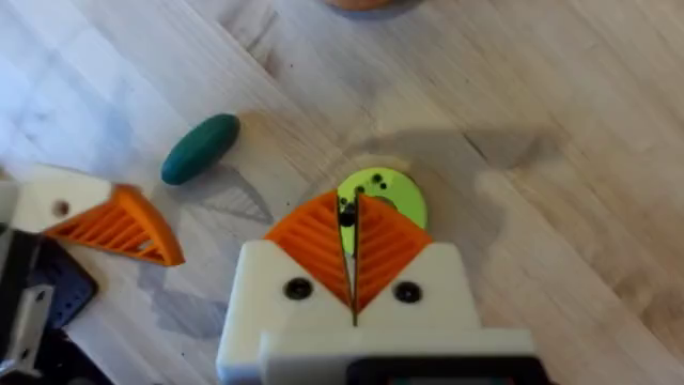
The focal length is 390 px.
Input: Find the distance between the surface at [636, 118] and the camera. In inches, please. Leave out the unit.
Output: 13
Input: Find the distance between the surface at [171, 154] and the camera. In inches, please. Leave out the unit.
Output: 14
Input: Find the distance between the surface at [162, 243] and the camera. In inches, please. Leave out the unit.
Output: 9
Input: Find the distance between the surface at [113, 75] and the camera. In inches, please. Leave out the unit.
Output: 15
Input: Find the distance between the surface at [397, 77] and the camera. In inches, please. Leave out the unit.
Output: 14
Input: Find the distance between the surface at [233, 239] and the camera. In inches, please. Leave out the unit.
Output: 15
